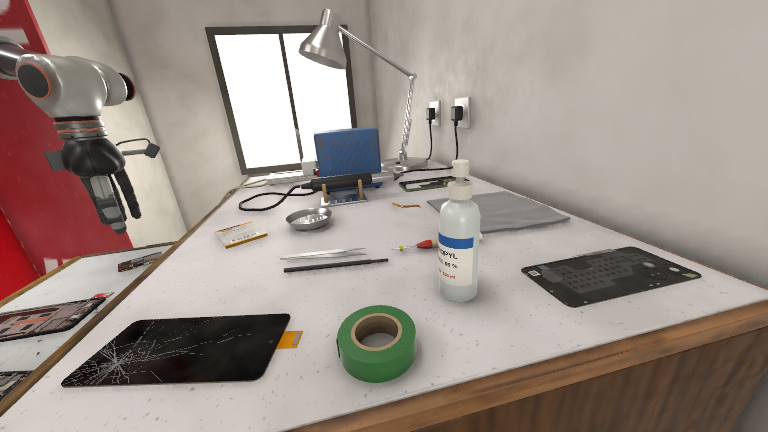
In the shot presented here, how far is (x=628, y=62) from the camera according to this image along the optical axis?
372mm

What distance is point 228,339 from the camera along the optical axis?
0.249 meters

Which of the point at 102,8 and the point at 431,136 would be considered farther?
the point at 102,8

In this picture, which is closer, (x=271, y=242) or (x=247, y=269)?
(x=247, y=269)

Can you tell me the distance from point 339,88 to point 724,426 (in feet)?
6.451

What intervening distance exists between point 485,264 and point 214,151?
1.952 m

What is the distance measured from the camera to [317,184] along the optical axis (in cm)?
58.7

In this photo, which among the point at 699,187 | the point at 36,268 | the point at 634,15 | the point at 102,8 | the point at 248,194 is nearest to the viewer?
the point at 699,187

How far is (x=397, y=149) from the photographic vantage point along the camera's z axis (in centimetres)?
156.5

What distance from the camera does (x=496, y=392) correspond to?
0.642 feet

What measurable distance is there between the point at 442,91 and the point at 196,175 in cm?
167.7

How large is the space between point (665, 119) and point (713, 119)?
0.045m

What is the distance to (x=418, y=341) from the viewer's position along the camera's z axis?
0.235 meters

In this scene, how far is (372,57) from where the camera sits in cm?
182.2

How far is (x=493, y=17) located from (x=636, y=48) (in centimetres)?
35.4

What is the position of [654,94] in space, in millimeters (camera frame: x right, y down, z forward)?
(336, -151, 349)

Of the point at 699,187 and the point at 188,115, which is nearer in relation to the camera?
the point at 699,187

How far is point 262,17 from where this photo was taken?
162.8 centimetres

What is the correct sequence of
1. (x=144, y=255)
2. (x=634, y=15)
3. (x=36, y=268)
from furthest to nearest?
(x=36, y=268)
(x=144, y=255)
(x=634, y=15)

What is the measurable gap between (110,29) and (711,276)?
7.677 feet

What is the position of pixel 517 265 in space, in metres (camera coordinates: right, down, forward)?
(0.158, 0.058, 0.332)

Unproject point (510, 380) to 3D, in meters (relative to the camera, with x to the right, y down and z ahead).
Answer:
(0.090, 0.117, 0.199)

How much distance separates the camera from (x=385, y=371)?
199 mm
